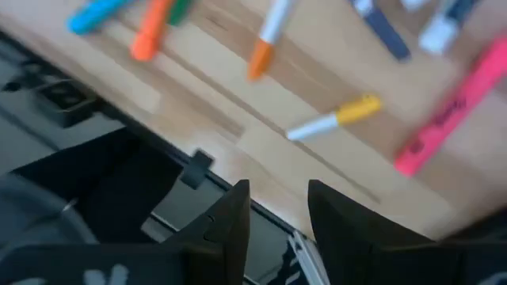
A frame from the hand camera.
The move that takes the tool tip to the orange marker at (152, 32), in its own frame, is 10 centimeters to the left, 7 centimeters up and 16 centimeters forward.
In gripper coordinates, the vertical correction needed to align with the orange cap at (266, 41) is 6 centimeters up.
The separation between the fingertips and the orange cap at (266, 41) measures 15 centimeters.
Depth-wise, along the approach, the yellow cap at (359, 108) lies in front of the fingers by 12 centimeters.
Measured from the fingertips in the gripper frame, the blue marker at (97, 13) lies 16 centimeters to the left, 9 centimeters up and 17 centimeters forward.
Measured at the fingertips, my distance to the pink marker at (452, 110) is 17 centimeters.
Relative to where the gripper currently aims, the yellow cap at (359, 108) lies 8 centimeters to the right and 1 centimeter up.
